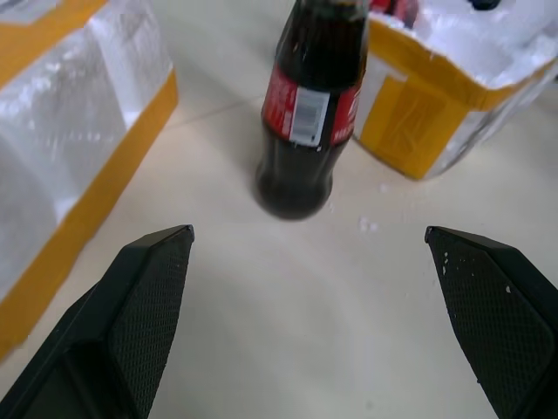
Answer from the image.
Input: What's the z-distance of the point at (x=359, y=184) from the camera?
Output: 10.9 inches
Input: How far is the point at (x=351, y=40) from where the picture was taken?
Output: 6.4 inches
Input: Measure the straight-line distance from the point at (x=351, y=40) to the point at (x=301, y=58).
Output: 1.0 inches
